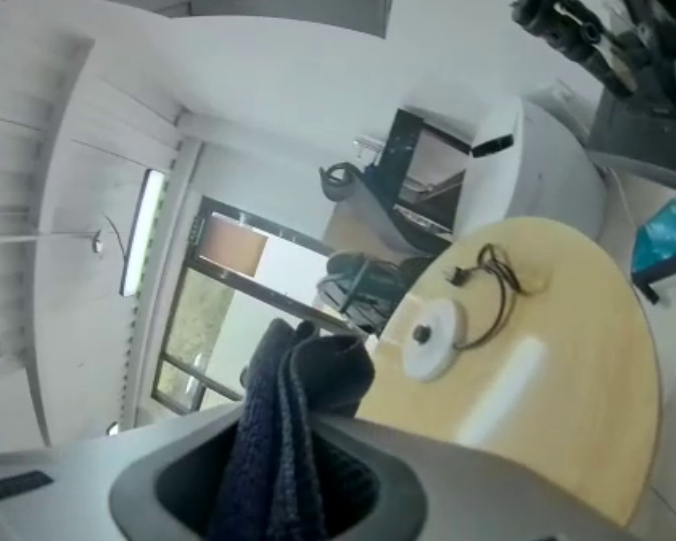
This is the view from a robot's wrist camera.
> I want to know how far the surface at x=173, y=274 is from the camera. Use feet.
9 feet
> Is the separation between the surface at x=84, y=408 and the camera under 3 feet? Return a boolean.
False
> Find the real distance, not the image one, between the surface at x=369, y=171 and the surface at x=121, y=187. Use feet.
7 feet
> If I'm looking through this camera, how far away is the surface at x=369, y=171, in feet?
4 feet
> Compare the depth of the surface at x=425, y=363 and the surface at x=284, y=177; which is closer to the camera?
The surface at x=425, y=363
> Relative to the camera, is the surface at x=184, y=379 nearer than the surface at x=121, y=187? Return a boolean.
False
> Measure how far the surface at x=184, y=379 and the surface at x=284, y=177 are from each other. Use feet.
11 feet
